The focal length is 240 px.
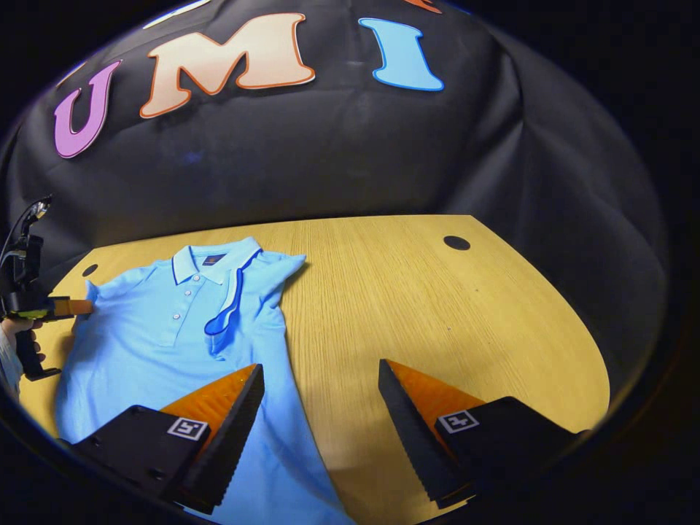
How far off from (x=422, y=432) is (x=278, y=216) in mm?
482

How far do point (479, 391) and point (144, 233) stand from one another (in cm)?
70.6

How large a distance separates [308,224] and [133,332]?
1.293ft

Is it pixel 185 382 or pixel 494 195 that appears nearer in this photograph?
pixel 185 382

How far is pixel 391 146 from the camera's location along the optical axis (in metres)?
0.425

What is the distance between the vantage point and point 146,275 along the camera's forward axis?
28.8 centimetres

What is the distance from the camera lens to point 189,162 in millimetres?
331

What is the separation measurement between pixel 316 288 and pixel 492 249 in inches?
14.76

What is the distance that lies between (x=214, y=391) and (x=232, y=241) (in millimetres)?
380

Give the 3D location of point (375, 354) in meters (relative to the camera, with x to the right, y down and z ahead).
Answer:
(0.029, 0.107, 0.224)

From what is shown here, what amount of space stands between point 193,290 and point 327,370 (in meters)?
0.230

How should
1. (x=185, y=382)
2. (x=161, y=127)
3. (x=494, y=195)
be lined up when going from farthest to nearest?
1. (x=494, y=195)
2. (x=161, y=127)
3. (x=185, y=382)

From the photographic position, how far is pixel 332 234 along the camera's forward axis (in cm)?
44.0

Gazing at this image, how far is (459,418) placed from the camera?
0.066m

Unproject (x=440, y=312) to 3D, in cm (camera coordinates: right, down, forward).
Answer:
(11.7, 7.1, 27.8)

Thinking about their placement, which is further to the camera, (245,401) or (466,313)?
(466,313)

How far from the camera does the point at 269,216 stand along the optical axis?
462mm

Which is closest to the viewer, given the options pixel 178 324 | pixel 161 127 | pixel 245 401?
pixel 245 401

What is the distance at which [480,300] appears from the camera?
11.70 inches

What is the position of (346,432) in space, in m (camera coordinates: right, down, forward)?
(0.004, 0.163, 0.149)

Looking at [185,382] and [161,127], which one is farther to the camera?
[161,127]

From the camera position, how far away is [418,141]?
429 mm

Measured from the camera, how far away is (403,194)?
0.513m
